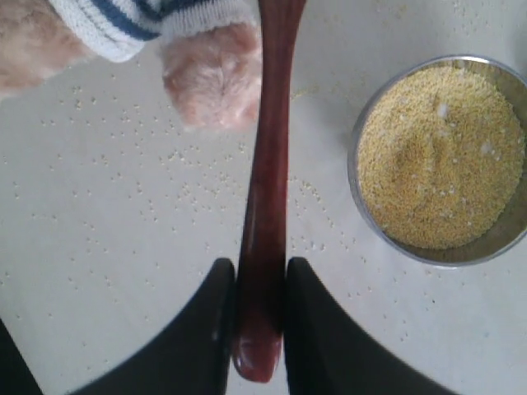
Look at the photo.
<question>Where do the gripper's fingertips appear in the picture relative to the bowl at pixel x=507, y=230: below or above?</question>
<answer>below</answer>
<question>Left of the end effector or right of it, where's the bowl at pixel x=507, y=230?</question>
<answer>right</answer>
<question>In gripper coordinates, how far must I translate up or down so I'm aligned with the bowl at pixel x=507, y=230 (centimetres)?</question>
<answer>down by 6.0</answer>
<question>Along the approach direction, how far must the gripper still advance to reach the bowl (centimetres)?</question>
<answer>15.0</answer>
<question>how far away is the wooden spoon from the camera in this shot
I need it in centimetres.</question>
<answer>10.4</answer>
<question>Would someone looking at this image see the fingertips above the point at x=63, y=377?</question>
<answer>yes</answer>
